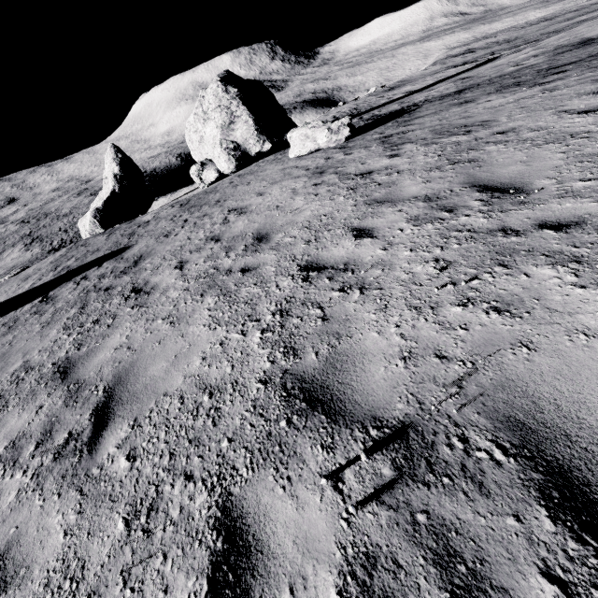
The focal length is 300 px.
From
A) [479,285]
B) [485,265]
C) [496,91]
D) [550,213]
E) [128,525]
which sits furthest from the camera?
[496,91]

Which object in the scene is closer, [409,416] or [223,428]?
[409,416]

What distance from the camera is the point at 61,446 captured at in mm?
3156

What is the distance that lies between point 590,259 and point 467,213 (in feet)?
5.28

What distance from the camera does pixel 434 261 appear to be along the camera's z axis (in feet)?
11.2

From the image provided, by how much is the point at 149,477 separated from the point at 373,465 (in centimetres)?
182

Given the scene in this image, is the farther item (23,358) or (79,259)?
(79,259)

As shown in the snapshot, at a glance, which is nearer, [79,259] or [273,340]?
[273,340]

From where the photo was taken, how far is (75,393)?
153 inches

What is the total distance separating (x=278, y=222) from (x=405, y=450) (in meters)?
5.45

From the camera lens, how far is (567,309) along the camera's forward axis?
231 centimetres

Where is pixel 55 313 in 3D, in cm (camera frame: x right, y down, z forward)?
(-564, 34, 693)

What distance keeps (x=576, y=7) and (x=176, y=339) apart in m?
94.1

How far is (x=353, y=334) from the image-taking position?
2.94 m

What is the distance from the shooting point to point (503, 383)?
2059mm

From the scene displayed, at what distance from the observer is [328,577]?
1571 millimetres

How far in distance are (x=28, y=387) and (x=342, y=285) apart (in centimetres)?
489

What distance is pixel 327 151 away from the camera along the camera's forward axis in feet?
39.0

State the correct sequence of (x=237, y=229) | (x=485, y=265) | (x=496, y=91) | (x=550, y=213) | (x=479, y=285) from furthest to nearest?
(x=496, y=91) > (x=237, y=229) > (x=550, y=213) > (x=485, y=265) > (x=479, y=285)

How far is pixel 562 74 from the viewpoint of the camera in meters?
8.17

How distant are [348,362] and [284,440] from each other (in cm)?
86

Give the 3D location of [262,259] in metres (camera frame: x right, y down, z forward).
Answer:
(-0.65, -0.70, 5.25)

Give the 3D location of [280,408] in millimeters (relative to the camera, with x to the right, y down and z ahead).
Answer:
(-154, 930, 2533)
